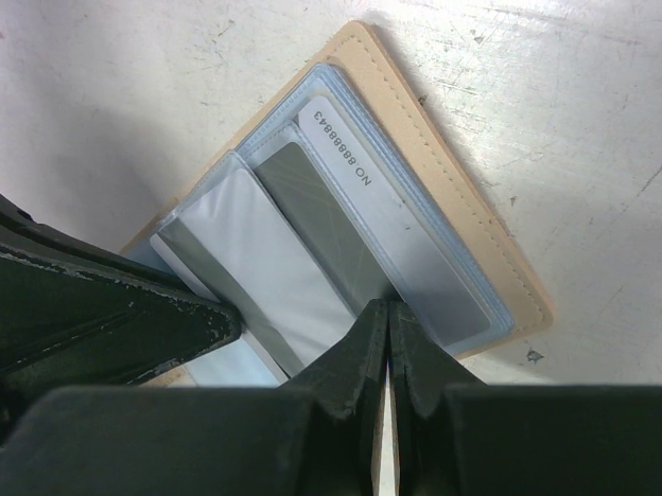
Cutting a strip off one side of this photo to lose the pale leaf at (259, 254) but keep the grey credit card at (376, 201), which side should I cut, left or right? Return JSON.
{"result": "left"}
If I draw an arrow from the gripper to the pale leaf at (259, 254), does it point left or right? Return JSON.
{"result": "left"}
